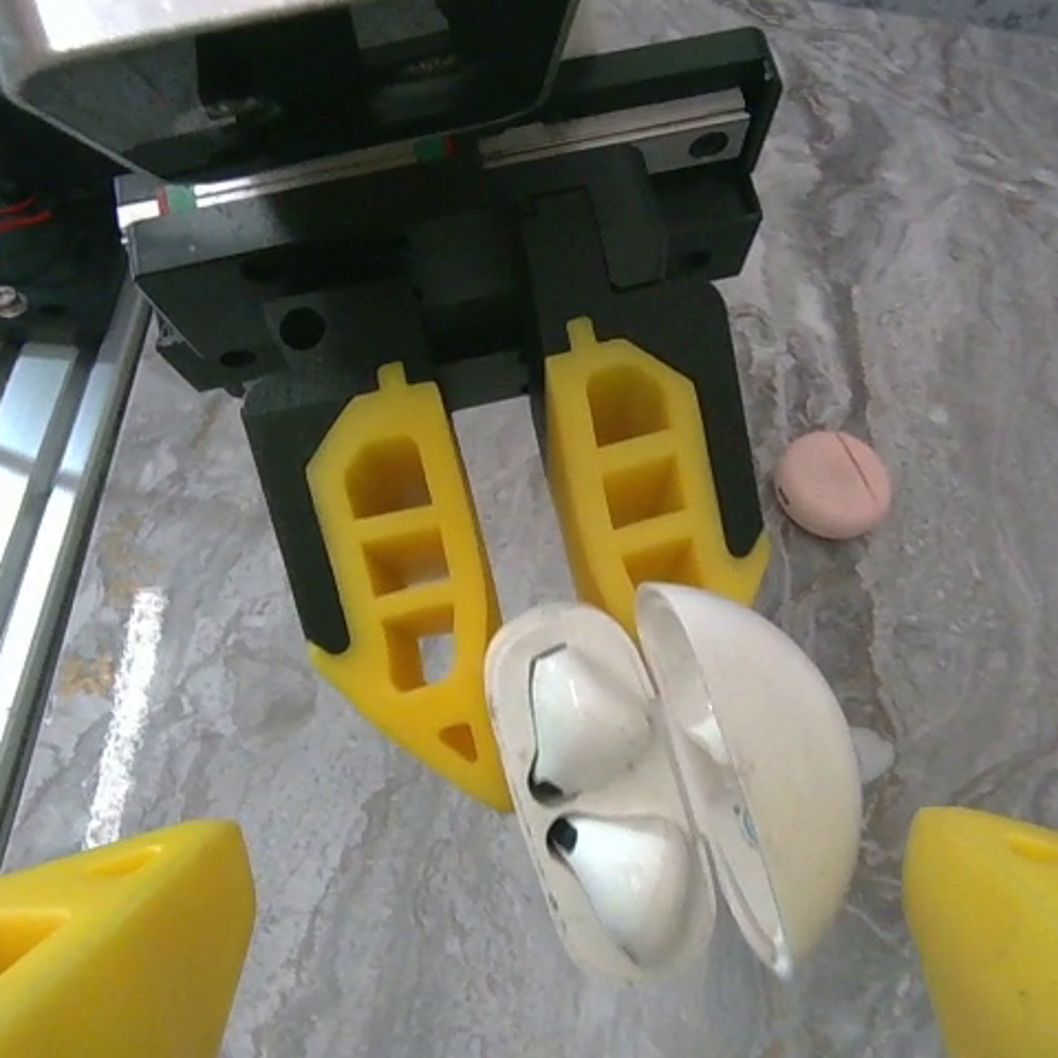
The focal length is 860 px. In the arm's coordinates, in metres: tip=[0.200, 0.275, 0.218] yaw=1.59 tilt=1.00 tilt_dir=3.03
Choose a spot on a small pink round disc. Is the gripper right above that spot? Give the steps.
Small pink round disc: pixel (834, 483)
Where the gripper would land: (563, 871)
Gap right in the picture: about 0.147 m
Gap up in the picture: about 0.184 m
Picture right, in the arm's axes = (cos(yaw), sin(yaw)) = (cos(1.59), sin(1.59)) = (-0.019, 1.000)
Picture up, in the arm's axes = (-sin(yaw), cos(yaw)) = (-1.000, -0.019)
Move = gap right * picture right + gap up * picture up = 0.147 * (-0.019, 1.000) + 0.184 * (-1.000, -0.019) = (-0.187, 0.144) m
New position = tip + move = (0.200, 0.275) + (-0.187, 0.144) = (0.013, 0.419) m
Length of the move = sqrt((-0.187)^2 + 0.144^2) = 0.236 m
Lined up (within 0.02 m)? 0.236 >= 0.02, so no
